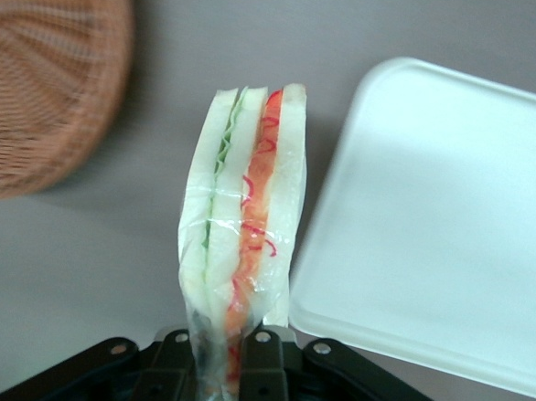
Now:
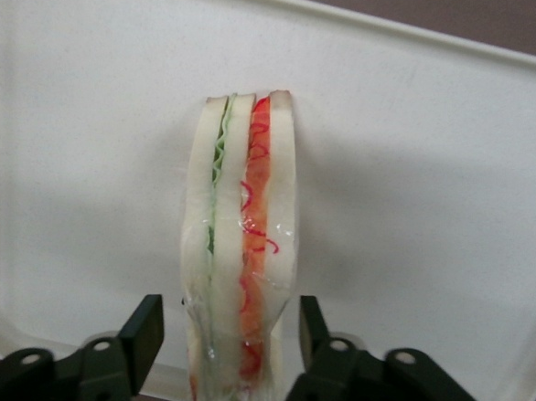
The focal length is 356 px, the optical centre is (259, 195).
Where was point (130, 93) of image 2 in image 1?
[444, 157]
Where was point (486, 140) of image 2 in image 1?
out of view
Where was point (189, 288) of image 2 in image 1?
moved
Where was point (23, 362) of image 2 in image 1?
on the gripper
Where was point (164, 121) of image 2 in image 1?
[462, 177]
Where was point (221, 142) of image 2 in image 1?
moved
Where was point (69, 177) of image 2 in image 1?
[380, 208]
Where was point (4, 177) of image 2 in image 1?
[333, 205]
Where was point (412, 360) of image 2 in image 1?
on the gripper
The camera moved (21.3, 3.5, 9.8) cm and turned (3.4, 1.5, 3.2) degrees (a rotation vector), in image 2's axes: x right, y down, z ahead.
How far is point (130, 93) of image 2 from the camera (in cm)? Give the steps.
Match in image 1: (444, 157)
Lens distortion: small
With the camera's turn undone = (444, 157) rotated by (-3.4, -1.5, -3.2) degrees = (430, 169)
Shift in x = 430 − 130 = 300 px
Pixels from centre = 430 − 259 = 171 px
Depth = (focal length × move right − pixels from centre × move ahead) / shift = (356 × 21.3 − 171 × 9.8) / 300 = (7582.8 − 1675.8) / 300 = 5907 / 300 = 19.7 cm
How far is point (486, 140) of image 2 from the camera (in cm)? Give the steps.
Match in image 1: out of view, so can't triangulate
Estimated depth ≈ 19.3 cm
